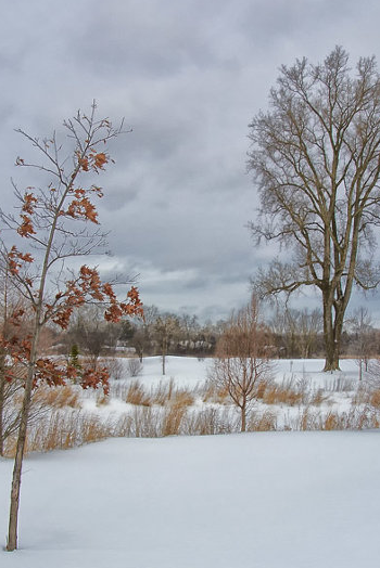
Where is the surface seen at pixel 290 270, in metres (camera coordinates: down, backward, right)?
(-0.51, -20.24, 3.80)

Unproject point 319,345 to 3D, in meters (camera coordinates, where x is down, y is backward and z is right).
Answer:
(6.27, -54.88, 13.27)

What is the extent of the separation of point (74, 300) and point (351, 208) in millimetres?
17787

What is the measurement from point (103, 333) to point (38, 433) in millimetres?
27760

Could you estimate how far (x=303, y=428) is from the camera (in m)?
10.3

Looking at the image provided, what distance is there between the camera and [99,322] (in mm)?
29291

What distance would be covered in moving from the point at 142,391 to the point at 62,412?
3831 mm

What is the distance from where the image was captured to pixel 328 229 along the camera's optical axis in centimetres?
2028

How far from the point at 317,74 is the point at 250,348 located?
13771 mm

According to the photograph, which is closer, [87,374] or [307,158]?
[87,374]

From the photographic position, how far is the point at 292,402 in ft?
52.2

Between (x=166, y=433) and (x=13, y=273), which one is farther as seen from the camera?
(x=166, y=433)

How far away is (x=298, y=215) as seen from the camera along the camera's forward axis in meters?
20.1

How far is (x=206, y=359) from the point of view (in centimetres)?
2842

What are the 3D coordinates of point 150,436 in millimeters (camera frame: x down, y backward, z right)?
(2812, -9938, -731)

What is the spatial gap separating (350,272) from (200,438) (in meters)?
13.4

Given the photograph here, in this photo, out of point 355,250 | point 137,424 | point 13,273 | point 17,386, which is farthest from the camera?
point 355,250

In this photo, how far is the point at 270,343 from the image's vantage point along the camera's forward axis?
10.9 m

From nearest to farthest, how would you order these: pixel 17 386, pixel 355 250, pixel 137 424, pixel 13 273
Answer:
1. pixel 13 273
2. pixel 17 386
3. pixel 137 424
4. pixel 355 250

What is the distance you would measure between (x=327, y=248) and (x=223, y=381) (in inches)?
437

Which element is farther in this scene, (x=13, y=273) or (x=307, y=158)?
(x=307, y=158)

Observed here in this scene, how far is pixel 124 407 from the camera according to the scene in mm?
15864

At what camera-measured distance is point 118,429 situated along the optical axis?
34.1 feet
